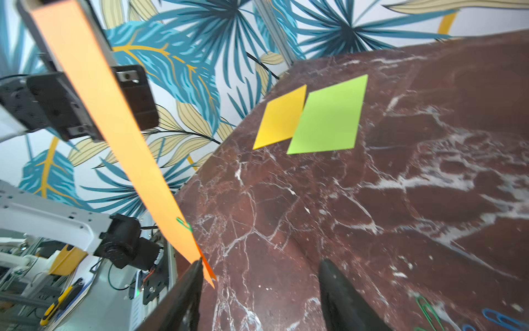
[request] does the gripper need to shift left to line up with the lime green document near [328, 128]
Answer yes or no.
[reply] No
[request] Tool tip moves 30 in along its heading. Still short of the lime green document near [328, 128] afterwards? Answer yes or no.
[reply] No
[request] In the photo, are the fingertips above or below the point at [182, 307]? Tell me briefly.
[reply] The fingertips appear above the point at [182, 307] in the photo.
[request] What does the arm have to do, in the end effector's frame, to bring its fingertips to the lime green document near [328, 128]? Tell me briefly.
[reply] It's 5.8 in right, 1.2 in down and 13.4 in forward.
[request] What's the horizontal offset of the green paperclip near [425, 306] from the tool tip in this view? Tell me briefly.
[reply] For the green paperclip near [425, 306]: 6.4 in right.
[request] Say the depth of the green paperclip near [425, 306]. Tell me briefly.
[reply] Its depth is about 7.3 in.
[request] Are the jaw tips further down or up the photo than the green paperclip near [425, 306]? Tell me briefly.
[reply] The jaw tips are further up in the photo.
